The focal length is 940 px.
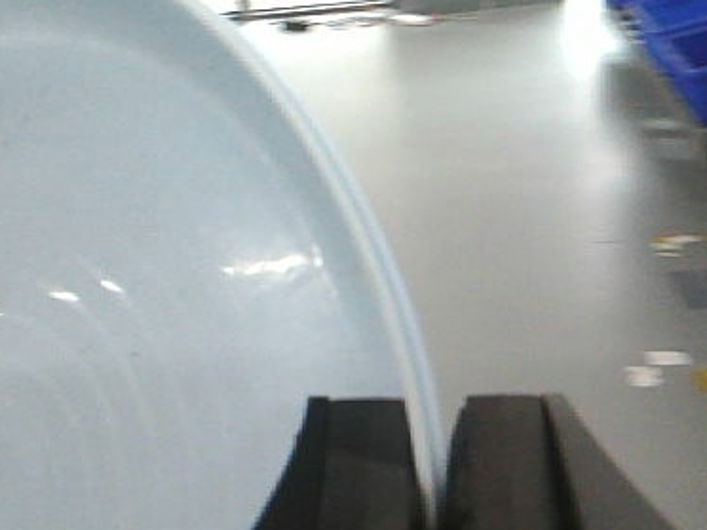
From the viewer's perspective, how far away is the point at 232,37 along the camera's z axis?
149 mm

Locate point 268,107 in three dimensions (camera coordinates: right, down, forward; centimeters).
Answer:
(-1.3, -2.5, 14.7)

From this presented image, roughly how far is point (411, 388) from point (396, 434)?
0.01 m

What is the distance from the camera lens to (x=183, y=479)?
16.8 cm

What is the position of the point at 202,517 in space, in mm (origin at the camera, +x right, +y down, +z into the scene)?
(-26, 43, 168)

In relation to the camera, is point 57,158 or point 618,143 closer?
point 57,158

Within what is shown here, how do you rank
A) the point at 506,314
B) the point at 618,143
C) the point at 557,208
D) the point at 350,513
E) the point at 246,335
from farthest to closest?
the point at 618,143
the point at 557,208
the point at 506,314
the point at 246,335
the point at 350,513

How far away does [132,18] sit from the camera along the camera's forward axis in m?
0.16

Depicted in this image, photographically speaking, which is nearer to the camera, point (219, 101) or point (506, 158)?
point (219, 101)

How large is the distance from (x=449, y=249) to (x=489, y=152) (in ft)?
2.22

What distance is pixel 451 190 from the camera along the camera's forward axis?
2790 millimetres

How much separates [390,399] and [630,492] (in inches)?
1.27

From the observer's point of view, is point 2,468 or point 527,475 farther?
point 2,468

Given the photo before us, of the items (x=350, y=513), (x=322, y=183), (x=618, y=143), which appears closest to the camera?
(x=350, y=513)

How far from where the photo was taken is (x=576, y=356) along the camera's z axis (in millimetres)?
1917

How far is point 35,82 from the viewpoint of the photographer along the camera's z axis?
0.576 ft

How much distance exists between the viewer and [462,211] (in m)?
2.65

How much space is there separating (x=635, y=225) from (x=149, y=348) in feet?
7.63

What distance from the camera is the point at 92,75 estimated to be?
0.17 m

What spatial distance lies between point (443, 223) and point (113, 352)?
244.9 centimetres

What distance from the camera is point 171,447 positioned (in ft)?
0.55

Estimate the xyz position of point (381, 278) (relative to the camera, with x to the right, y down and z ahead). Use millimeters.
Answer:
(4, 2, 134)

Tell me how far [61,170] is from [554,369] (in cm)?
178.8
